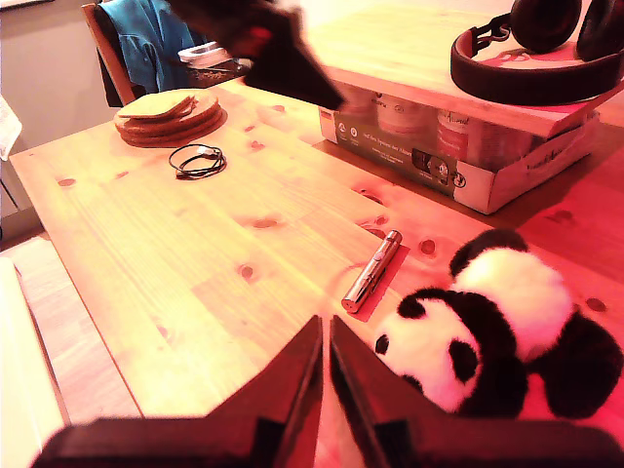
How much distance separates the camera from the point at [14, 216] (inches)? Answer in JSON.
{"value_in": 74.5}
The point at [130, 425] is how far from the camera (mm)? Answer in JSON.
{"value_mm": 57}
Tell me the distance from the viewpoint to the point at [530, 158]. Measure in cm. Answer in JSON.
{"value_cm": 48.9}
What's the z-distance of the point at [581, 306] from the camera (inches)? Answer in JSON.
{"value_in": 15.0}
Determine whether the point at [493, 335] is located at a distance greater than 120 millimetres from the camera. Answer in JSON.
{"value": true}
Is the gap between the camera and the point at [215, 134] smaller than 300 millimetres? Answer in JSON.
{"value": false}
